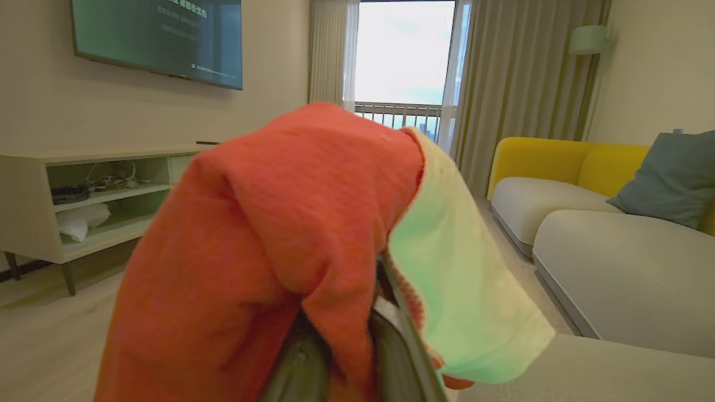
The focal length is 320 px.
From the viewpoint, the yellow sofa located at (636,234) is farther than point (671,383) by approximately 0.715 m.
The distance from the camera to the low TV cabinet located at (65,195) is 1.127 m.
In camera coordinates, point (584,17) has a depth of 3.167 m.
